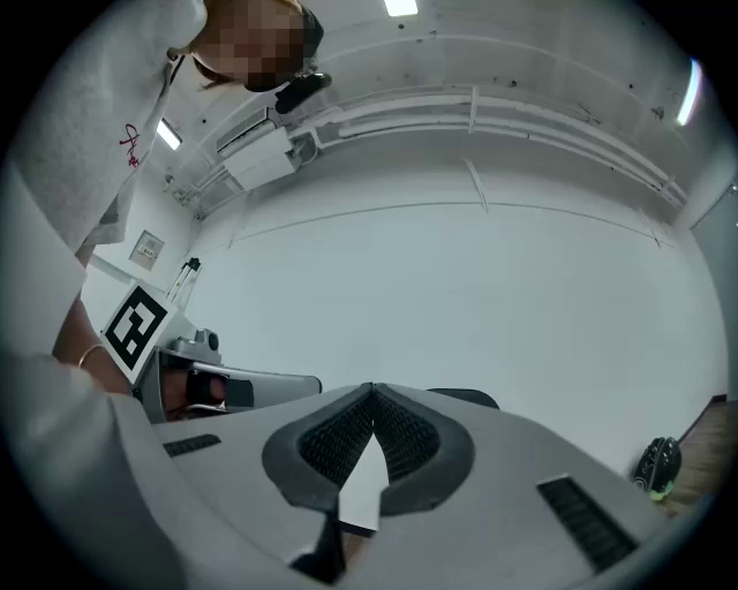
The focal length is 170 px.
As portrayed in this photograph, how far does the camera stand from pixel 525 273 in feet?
2.47

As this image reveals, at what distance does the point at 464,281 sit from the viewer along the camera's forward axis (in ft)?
2.71

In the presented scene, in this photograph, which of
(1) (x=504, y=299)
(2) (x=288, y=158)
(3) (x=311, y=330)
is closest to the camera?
(1) (x=504, y=299)

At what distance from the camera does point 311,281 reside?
1.06 m

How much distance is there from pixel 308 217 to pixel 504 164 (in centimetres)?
170.4

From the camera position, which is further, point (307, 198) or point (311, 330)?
point (307, 198)

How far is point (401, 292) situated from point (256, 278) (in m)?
1.12

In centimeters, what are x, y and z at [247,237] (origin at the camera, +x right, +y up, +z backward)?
(-124.0, 59.0, -144.3)

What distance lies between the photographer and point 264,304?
3.612ft

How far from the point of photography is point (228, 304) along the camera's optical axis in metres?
1.21

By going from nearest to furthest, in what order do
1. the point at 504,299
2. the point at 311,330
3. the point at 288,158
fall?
1. the point at 504,299
2. the point at 311,330
3. the point at 288,158

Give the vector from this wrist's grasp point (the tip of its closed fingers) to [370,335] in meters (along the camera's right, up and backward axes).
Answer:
(-0.008, -0.136, -0.748)

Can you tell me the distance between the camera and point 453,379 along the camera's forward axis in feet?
2.26

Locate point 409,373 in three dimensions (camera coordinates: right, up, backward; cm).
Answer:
(16.4, -34.5, -74.7)

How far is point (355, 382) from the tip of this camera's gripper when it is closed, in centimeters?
77.6

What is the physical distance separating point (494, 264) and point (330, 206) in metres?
1.20

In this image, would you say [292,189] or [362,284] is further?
[292,189]

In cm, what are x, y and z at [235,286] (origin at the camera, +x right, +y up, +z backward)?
(-117.4, 9.9, -125.7)

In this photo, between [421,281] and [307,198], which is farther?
[307,198]

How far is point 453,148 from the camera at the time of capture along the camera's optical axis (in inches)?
47.83

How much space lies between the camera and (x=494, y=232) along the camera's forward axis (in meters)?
0.87

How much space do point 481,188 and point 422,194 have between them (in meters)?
0.43

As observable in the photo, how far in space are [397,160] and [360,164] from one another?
0.34m

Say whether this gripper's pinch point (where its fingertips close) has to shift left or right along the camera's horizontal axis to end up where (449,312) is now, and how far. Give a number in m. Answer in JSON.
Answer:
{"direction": "right", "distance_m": 0.367}

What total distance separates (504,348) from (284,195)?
2147mm

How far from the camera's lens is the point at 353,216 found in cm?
116.1

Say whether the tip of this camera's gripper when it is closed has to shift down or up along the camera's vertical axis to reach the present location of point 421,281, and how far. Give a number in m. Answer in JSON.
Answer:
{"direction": "up", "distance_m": 0.137}
